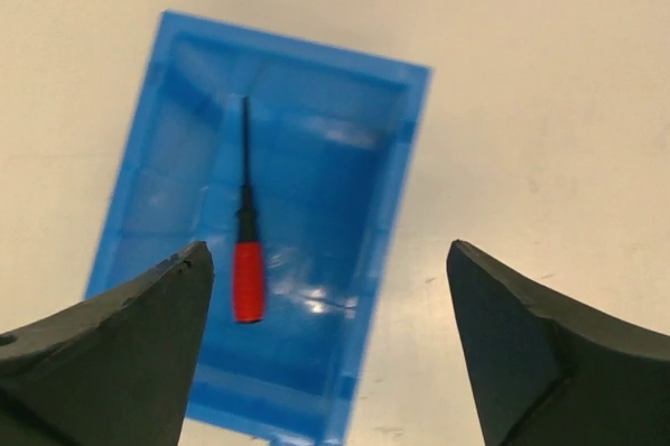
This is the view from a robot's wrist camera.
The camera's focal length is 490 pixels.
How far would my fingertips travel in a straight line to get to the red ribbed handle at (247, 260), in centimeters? 21.1
